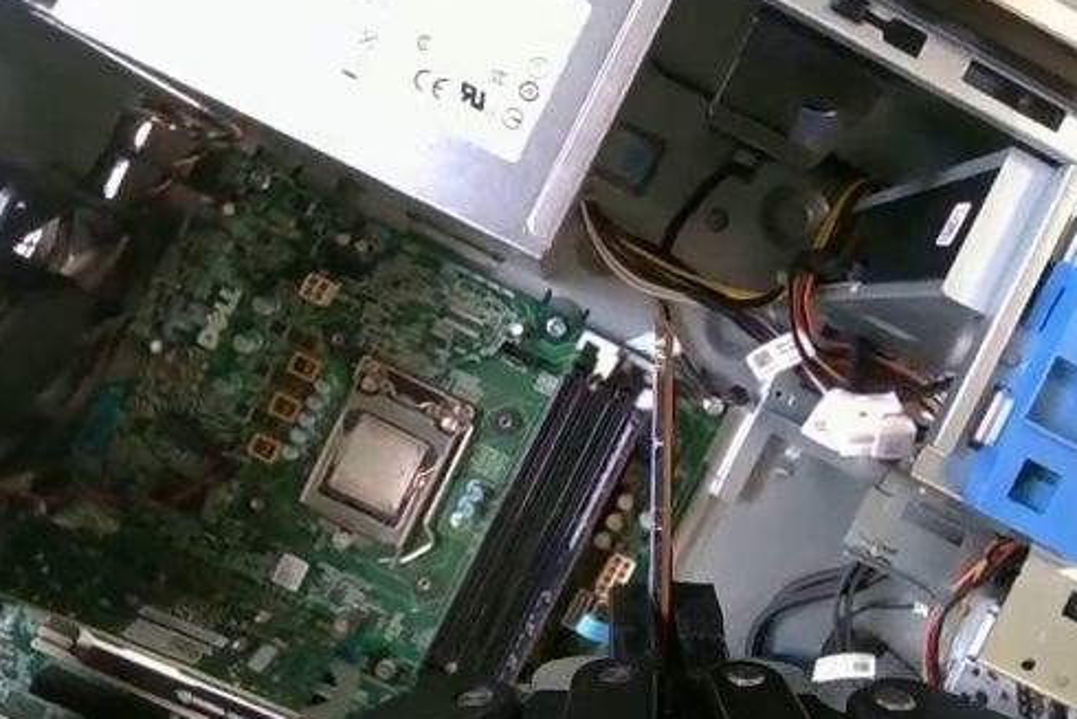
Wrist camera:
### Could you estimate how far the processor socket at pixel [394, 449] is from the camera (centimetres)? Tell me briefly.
The processor socket at pixel [394, 449] sits about 34.9 cm away.

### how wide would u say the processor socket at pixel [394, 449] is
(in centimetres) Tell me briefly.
Around 5.0 cm across.

